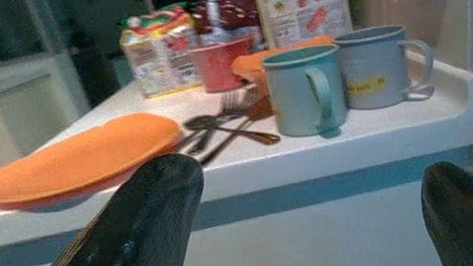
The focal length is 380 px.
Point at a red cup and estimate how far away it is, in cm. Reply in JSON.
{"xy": [214, 60], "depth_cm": 66.3}
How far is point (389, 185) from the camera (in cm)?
40.6
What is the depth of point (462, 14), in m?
0.369
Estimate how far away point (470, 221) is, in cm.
7.7
